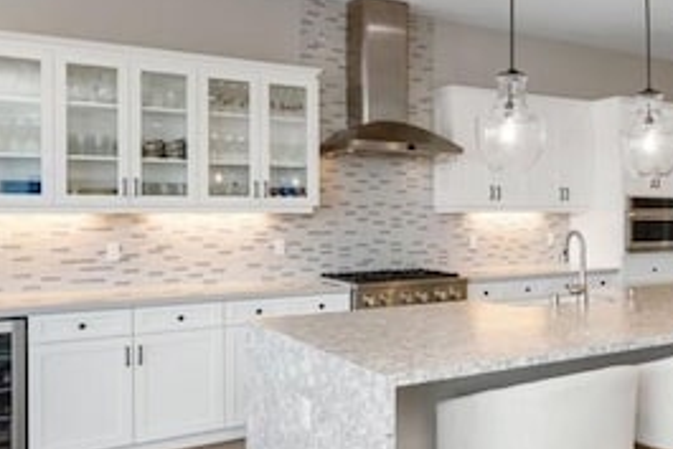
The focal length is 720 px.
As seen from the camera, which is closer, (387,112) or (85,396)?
(85,396)

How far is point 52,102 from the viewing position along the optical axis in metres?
4.22

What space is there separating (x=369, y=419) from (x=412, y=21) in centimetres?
396

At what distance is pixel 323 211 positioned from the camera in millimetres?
5171

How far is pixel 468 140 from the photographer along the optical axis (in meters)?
5.35

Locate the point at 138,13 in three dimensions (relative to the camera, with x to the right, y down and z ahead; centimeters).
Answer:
(-116, -130, 471)

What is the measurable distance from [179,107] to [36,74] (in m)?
0.74

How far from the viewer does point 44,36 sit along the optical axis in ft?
14.1

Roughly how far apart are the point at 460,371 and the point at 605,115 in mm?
4306

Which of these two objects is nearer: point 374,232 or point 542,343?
point 542,343

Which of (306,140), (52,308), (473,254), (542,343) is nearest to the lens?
(542,343)

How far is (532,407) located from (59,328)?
2.78m

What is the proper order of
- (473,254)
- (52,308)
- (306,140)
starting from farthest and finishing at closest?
(473,254), (306,140), (52,308)

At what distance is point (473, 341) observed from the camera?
2440mm

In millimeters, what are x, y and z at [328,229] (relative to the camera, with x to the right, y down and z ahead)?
(-10, 36, 5180)

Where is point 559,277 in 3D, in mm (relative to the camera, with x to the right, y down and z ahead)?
(1810, 428, 5508)

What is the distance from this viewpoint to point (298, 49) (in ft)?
16.7

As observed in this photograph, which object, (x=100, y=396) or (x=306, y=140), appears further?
(x=306, y=140)

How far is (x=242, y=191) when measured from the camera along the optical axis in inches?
185

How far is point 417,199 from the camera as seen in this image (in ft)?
17.9

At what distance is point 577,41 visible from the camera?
6.08 m

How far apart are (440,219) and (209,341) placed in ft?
6.85

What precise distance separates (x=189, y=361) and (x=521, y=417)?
2604 mm
